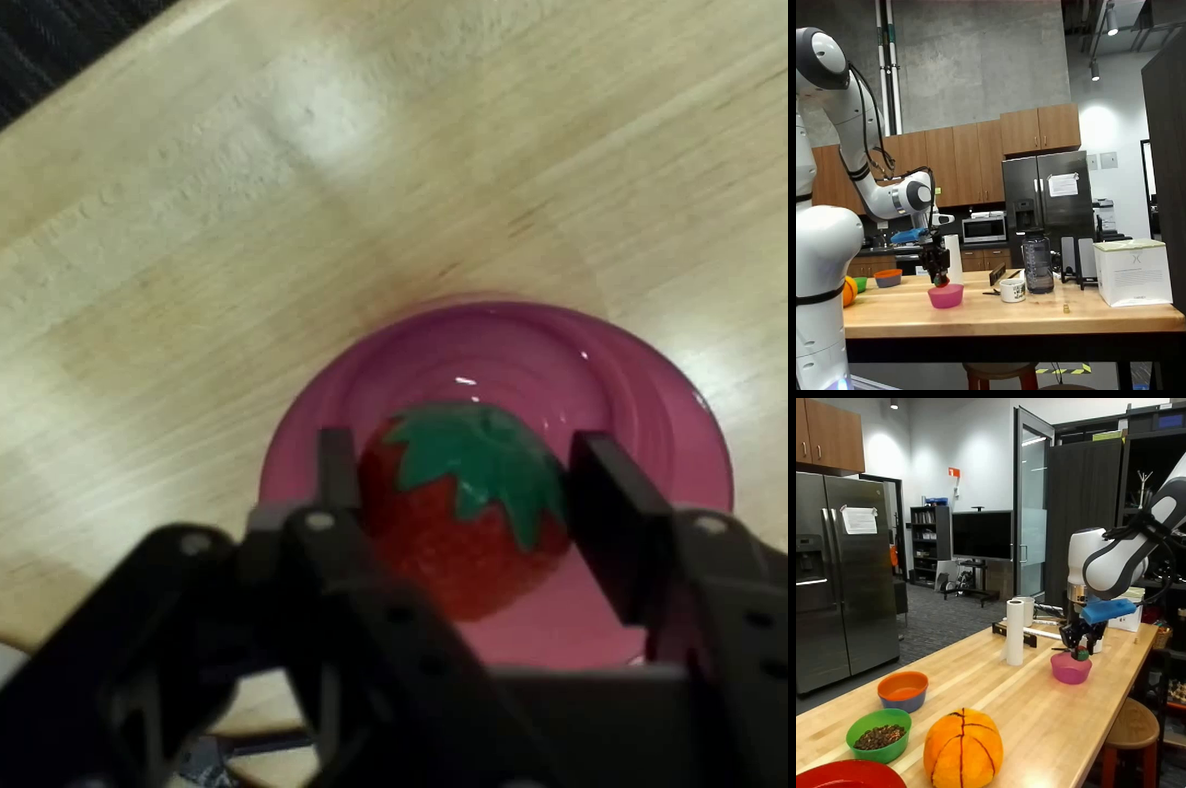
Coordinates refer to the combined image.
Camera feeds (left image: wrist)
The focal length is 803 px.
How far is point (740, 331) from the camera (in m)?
0.227
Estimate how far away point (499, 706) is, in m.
0.077
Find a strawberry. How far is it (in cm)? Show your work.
Location: (456, 543)
Edges: (379, 427), (549, 573)
Size in pixels = sqrt((549 - 379)**2 + (573 - 427)**2) = 224 px
Actual size ~ 4.3 cm
Depth = focal length * actual size / size in pixels = 803 * 4.3 / 224 = 15.4 cm
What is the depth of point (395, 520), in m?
0.152
